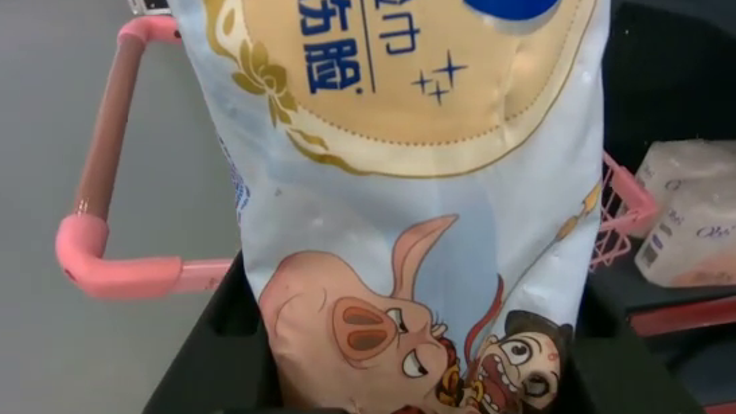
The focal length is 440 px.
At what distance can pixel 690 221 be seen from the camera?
59.2 centimetres

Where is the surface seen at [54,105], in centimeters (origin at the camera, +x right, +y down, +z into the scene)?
(-130.3, -42.2, 183.0)

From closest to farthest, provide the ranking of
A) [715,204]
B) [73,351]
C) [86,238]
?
1. [86,238]
2. [715,204]
3. [73,351]

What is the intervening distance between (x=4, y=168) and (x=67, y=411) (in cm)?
109.9

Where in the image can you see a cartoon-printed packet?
[404,147]

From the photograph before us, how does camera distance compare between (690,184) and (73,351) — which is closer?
(690,184)

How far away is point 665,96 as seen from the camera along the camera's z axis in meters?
0.745

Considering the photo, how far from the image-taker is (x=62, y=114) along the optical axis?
71.07 inches

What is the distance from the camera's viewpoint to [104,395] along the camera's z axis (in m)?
1.133

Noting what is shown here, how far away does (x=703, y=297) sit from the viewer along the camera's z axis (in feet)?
2.157

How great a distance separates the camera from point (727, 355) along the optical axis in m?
0.989

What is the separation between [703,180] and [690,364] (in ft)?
1.900

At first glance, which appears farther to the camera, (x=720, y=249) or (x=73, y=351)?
(x=73, y=351)

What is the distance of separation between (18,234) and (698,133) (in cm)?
192.4

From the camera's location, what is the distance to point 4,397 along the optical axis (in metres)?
1.126

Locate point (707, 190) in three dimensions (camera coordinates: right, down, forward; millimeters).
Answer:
(456, -22, 599)

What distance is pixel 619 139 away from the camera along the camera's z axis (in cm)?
79.9

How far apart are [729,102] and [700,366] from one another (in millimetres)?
578
